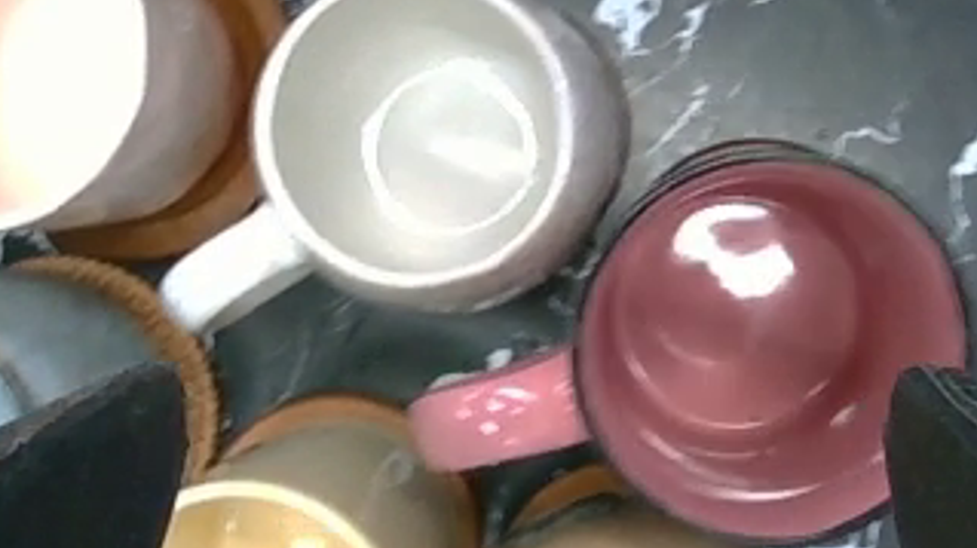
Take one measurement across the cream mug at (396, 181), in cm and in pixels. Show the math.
True size ≈ 8.6 cm
Opposite edges: (254, 113), (563, 263)
Apparent size = √((563 − 254)² + (263 − 113)²) = 343 px
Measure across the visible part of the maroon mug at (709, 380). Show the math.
True size ≈ 7.8 cm
Opposite edges: (601, 261), (842, 526)
Apparent size = √((842 − 601)² + (526 − 261)²) = 358 px
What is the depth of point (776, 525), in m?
0.27
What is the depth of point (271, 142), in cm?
29.2
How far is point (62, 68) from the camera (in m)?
0.36
